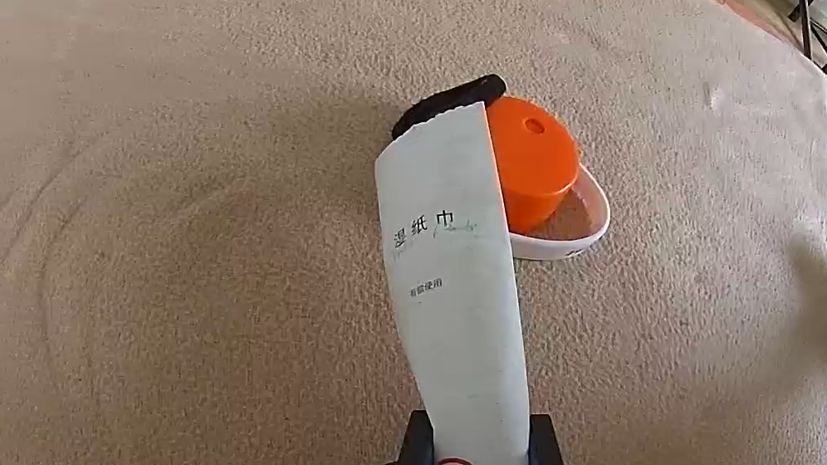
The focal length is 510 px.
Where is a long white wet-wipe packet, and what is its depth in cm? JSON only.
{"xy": [440, 200], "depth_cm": 12.4}
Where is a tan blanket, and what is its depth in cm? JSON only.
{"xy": [103, 335], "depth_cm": 11.7}
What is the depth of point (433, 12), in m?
0.21
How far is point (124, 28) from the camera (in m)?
0.16
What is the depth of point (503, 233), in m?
0.12
